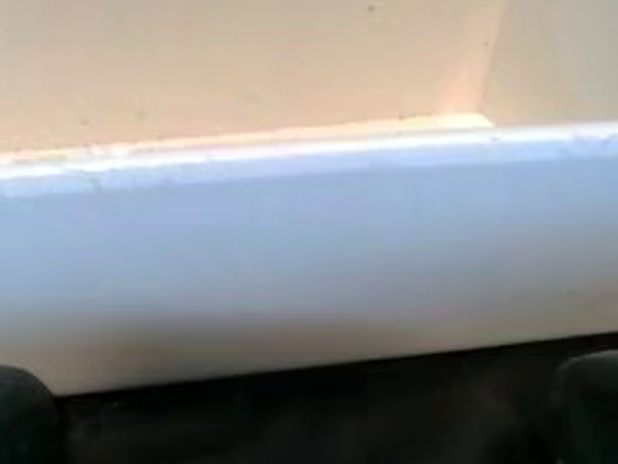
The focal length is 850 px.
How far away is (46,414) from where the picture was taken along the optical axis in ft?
0.282

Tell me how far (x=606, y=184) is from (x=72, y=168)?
55 mm

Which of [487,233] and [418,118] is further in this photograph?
[418,118]

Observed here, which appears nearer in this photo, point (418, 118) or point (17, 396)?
point (17, 396)

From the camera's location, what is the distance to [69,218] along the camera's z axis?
8.0 centimetres

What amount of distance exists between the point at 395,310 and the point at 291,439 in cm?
2.0

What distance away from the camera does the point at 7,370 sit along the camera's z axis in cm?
8.4

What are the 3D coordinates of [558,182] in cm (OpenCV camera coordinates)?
(2.5, -0.5, 9.0)

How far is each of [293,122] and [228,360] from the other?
6.3cm

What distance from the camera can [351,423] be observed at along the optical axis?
0.339 feet

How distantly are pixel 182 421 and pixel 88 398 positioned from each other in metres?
0.012

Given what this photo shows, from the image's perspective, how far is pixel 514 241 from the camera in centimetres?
9.5

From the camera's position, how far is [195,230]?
8.4 centimetres

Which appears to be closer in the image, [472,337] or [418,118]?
[472,337]

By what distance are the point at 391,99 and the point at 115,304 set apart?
3.29 inches

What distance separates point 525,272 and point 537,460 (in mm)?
23

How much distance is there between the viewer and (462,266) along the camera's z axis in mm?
96

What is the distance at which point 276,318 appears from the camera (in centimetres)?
9.7

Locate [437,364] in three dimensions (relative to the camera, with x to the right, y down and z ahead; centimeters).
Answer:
(1.6, 1.7, 10.9)

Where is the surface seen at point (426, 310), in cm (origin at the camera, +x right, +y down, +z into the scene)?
(1.4, 0.9, 10.0)

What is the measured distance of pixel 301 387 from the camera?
0.106 m
